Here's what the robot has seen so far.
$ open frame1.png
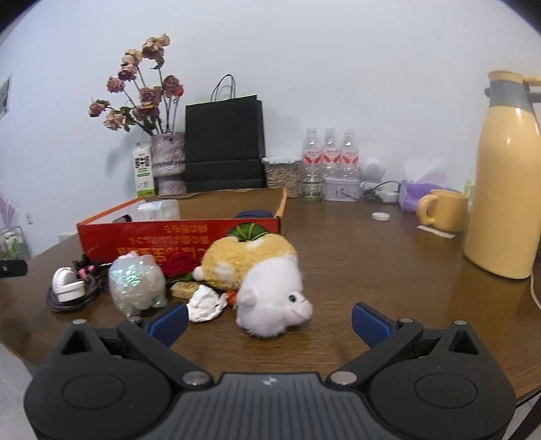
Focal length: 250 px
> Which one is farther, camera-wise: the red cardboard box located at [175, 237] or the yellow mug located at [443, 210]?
the yellow mug
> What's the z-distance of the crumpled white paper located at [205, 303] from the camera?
about 22.9 cm
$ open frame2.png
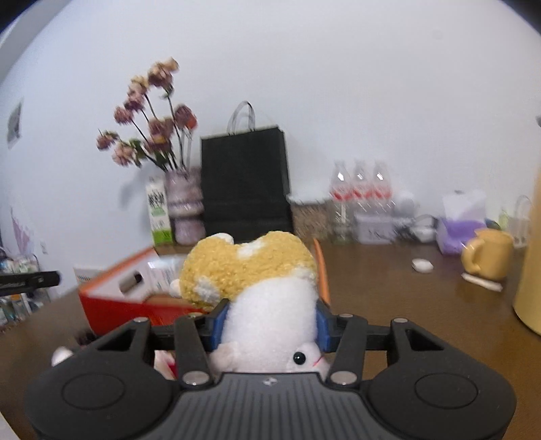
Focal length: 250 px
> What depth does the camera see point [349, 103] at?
about 66.8 cm
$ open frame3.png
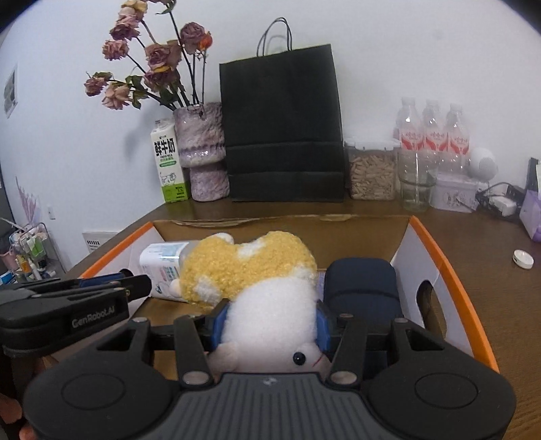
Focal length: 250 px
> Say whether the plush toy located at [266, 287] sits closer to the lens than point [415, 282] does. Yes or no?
yes
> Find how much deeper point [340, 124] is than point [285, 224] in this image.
about 15.6 cm
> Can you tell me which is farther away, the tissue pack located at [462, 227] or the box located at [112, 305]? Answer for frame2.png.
the tissue pack
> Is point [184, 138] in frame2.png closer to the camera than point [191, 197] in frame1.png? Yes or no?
no
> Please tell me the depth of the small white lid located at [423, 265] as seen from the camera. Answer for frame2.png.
about 43.7 cm
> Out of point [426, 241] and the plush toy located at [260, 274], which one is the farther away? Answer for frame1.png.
point [426, 241]
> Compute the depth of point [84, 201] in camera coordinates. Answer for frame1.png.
about 100.1 cm
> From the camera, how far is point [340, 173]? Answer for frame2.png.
about 71.3 cm
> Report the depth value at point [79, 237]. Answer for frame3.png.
about 110.2 cm
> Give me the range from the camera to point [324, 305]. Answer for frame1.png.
about 24.9 cm
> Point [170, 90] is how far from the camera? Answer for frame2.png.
about 52.9 cm
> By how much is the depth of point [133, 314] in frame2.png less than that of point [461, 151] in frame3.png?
15.8 cm
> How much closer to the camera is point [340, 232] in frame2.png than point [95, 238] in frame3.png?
37.5 cm
